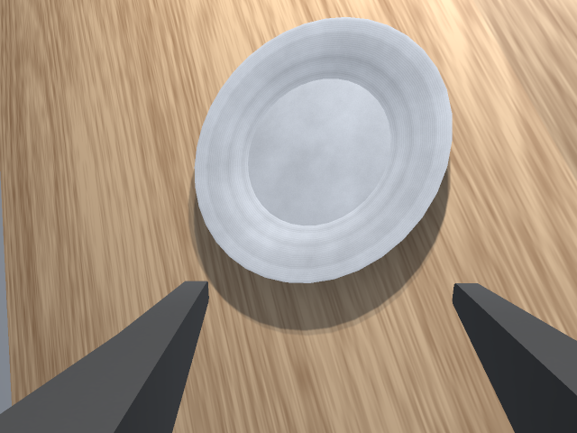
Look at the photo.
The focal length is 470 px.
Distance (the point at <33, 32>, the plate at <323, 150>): 53.6 cm
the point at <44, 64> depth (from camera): 66.6 cm
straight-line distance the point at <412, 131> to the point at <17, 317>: 50.8 cm
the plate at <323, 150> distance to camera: 42.7 cm
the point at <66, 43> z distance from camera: 65.4 cm
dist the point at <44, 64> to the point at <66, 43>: 4.6 cm
